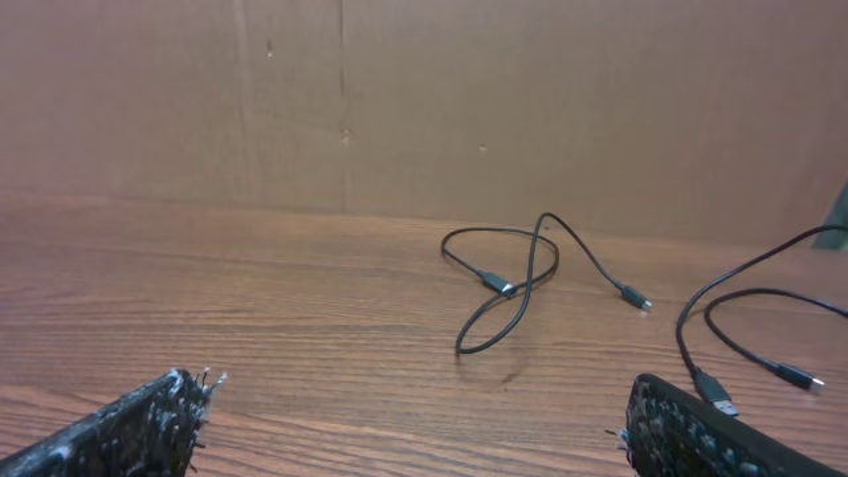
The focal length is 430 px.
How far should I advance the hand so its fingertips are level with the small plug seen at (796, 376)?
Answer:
0.206 metres
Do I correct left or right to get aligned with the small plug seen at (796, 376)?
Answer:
right
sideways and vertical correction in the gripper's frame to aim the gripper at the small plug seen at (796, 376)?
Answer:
0.313 metres right, then 0.184 metres down
